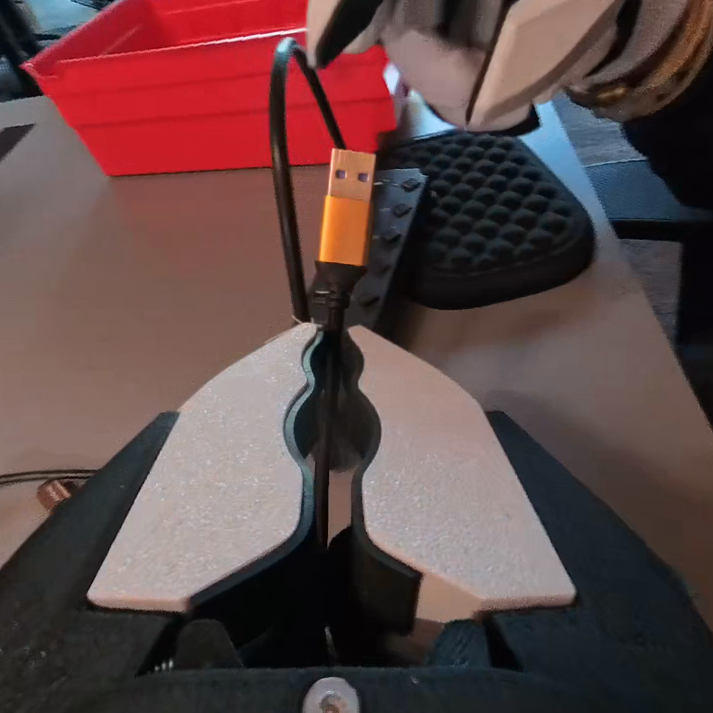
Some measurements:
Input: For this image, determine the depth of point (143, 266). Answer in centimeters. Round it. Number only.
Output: 36
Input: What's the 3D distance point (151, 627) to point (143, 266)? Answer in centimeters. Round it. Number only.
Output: 35
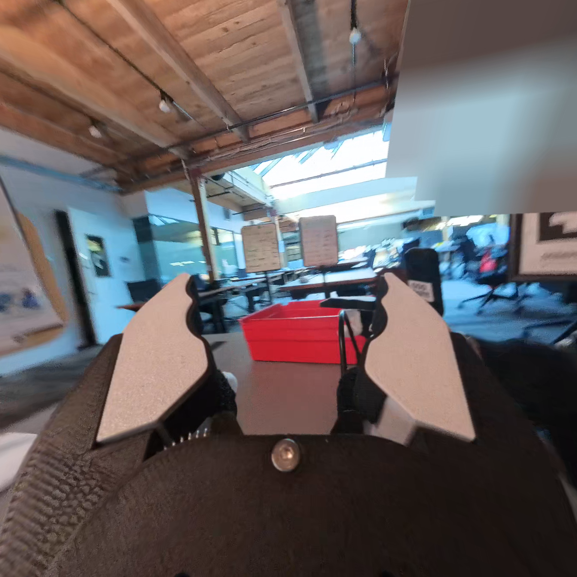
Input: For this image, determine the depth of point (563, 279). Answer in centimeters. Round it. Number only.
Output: 47
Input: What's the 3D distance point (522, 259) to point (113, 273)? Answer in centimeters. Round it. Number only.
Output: 588
